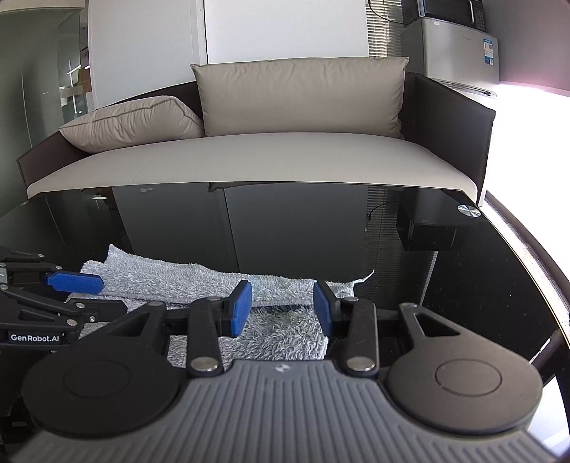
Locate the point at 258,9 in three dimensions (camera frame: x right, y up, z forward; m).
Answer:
(-0.127, 1.159, 1.062)

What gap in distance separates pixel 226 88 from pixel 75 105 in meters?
2.882

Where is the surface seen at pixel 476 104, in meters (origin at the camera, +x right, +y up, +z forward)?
(0.502, 0.313, 0.490)

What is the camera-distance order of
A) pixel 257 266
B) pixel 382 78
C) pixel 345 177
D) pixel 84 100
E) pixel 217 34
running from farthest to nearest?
pixel 84 100 > pixel 217 34 > pixel 382 78 > pixel 345 177 > pixel 257 266

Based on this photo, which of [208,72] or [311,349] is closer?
[311,349]

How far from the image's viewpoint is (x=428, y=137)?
87.7cm

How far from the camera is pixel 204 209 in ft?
1.213

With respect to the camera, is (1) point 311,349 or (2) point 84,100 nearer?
(1) point 311,349

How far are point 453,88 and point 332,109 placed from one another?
65.3 centimetres

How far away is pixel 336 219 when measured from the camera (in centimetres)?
31.5

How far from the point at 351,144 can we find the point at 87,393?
856 millimetres

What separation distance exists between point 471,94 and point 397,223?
120.5 cm

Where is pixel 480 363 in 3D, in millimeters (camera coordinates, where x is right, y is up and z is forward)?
(51, -35, 46)

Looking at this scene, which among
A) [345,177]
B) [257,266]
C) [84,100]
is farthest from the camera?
[84,100]

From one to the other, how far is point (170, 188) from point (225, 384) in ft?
1.547

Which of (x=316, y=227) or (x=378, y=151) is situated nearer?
(x=316, y=227)

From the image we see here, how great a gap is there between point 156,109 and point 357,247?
111.7 cm

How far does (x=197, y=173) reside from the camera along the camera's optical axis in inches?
24.57

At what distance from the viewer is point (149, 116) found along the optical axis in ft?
3.371

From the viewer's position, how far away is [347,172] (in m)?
0.565

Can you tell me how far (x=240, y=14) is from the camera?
1089 millimetres

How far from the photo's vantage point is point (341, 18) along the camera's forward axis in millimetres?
1012

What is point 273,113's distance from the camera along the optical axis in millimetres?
1029
